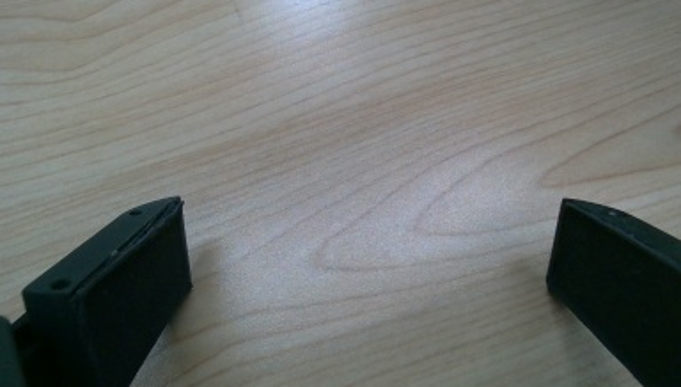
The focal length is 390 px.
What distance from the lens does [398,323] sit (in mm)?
94

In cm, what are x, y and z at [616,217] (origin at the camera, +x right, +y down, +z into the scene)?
(5.1, 0.4, 7.2)

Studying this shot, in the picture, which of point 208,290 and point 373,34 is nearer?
point 208,290

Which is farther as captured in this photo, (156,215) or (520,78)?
(520,78)

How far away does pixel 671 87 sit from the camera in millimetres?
127

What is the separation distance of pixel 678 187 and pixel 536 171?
0.130 ft

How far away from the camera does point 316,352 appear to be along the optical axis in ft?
0.297

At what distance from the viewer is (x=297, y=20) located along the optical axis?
139 millimetres

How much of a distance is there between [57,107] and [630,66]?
0.623ft

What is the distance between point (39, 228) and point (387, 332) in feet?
0.317

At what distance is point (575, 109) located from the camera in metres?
0.123

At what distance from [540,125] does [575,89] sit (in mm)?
21

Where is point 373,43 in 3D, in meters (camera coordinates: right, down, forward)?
(0.011, -0.053, 0.135)

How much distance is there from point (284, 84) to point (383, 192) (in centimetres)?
5.0

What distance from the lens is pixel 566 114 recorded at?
122mm

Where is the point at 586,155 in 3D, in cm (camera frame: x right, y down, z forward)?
(7.3, -1.1, 11.5)

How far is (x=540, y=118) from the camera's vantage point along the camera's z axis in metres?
0.121

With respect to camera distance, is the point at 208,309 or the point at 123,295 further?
the point at 208,309

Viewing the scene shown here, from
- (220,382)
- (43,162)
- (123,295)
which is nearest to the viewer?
(123,295)

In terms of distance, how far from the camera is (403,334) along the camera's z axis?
0.093 meters

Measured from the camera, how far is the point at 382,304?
0.313ft

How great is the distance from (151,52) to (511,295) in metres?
0.136

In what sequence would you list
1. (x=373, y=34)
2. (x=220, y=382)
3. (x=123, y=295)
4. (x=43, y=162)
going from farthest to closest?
(x=373, y=34)
(x=43, y=162)
(x=220, y=382)
(x=123, y=295)
